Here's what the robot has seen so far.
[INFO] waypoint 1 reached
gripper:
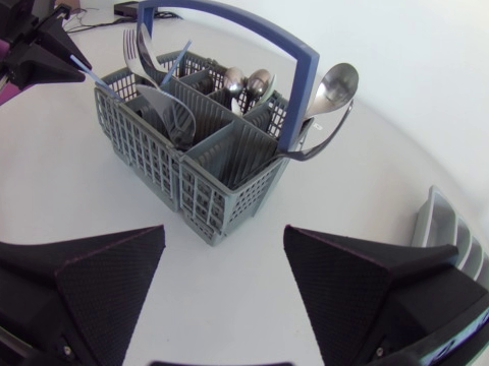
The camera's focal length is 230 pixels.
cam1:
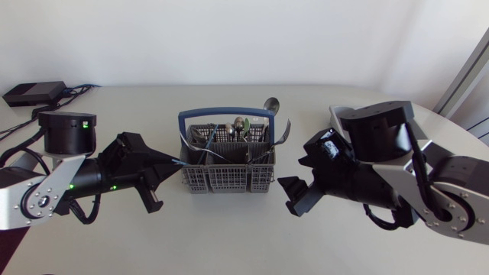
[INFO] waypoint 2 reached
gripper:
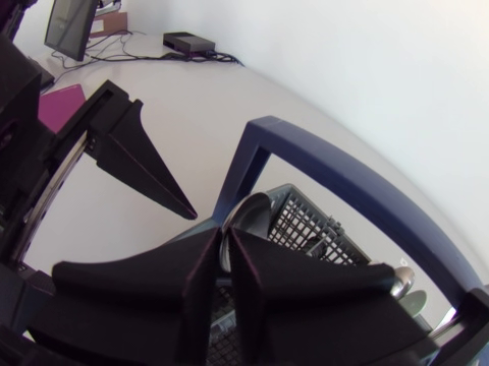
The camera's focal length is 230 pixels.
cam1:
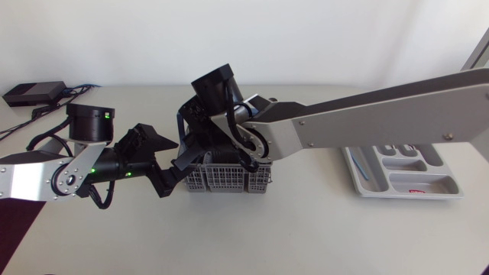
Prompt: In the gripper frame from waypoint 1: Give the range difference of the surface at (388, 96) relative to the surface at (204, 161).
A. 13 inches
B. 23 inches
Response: A

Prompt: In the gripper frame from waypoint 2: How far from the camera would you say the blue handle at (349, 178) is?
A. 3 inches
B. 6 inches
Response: A

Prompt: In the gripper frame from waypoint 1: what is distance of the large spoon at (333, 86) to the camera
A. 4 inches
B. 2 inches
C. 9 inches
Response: C

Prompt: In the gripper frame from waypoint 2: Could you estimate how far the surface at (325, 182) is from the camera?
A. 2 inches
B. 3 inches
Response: B

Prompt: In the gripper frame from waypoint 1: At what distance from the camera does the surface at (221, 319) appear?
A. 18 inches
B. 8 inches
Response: B

